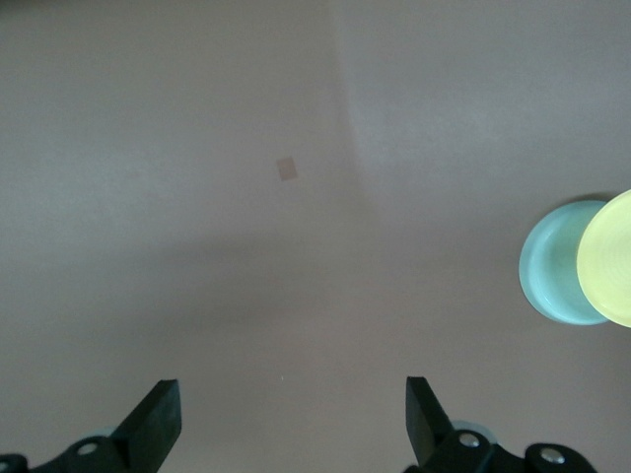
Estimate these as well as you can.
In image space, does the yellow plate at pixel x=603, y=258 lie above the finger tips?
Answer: Yes.
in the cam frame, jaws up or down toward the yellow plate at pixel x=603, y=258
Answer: The answer is up.
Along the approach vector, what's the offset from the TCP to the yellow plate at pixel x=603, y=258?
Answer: That'd be 0.264 metres.
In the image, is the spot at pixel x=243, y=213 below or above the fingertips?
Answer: In the image, the spot at pixel x=243, y=213 is above the fingertips.
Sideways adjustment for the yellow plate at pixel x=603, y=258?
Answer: About 0.330 metres right, I think.
